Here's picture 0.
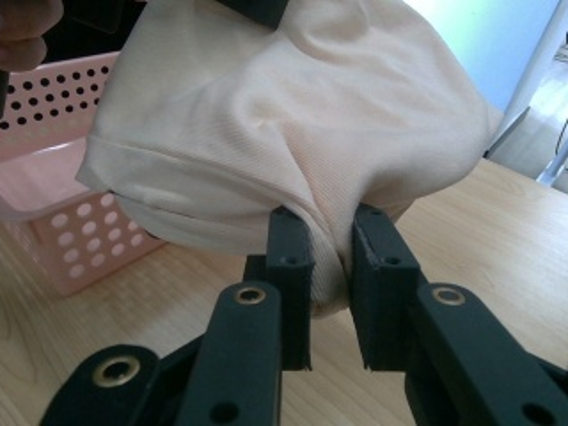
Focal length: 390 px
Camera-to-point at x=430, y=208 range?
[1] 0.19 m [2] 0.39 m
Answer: [2] 0.39 m
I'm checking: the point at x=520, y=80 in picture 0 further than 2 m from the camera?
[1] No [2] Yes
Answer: [1] No
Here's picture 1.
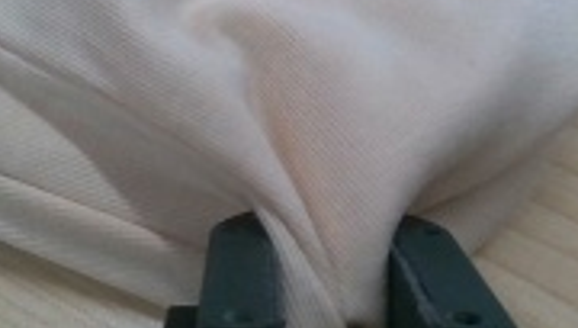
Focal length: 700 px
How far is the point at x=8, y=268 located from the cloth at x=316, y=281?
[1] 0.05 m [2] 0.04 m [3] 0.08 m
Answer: [1] 0.05 m
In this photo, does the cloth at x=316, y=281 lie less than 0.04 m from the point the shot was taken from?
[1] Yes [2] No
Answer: [2] No
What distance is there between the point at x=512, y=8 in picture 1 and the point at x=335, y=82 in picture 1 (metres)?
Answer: 0.03 m
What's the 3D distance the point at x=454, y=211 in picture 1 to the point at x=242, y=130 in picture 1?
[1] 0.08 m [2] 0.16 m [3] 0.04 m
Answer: [3] 0.04 m
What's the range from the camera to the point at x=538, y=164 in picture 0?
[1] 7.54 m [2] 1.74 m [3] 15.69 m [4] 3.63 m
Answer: [2] 1.74 m
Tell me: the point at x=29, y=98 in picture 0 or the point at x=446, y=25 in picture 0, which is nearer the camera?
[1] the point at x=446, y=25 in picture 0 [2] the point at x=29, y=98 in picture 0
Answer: [2] the point at x=29, y=98 in picture 0
